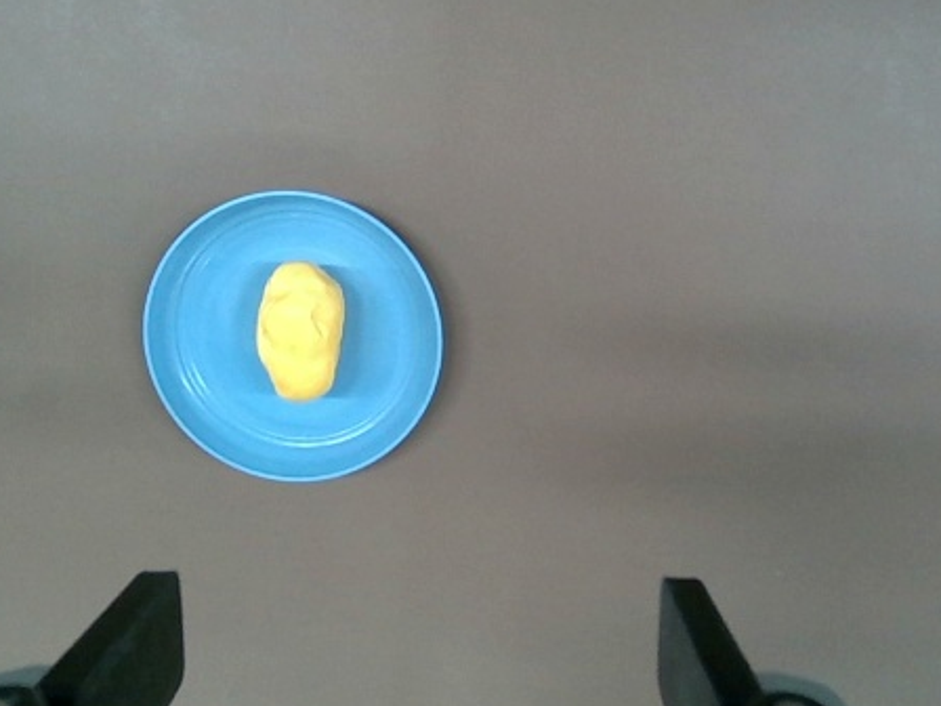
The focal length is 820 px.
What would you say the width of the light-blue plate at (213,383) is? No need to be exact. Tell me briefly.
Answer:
The light-blue plate at (213,383) has a width of 20cm.
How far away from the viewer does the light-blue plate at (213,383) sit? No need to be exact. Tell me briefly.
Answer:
The camera sees the light-blue plate at (213,383) at a depth of 55cm.
